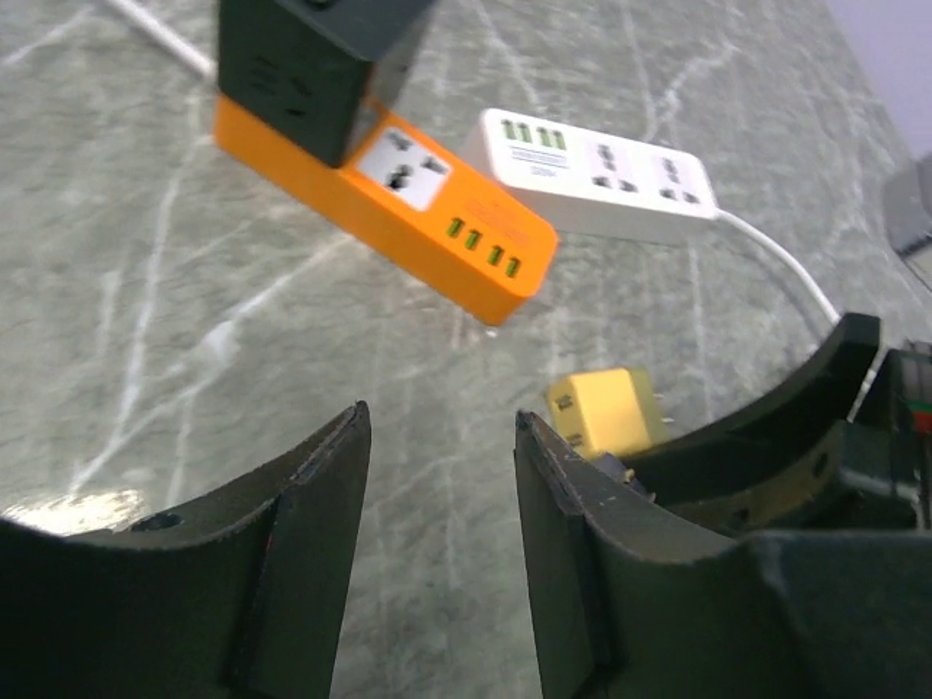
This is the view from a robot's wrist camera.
Q1. If the fingers spread to 3 cm, is the plug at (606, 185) narrow enough for them? True or false?
A1. False.

Q2. Going by the photo, to move the plug to where the yellow adapter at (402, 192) is, would you go right or left?
A2. Left.

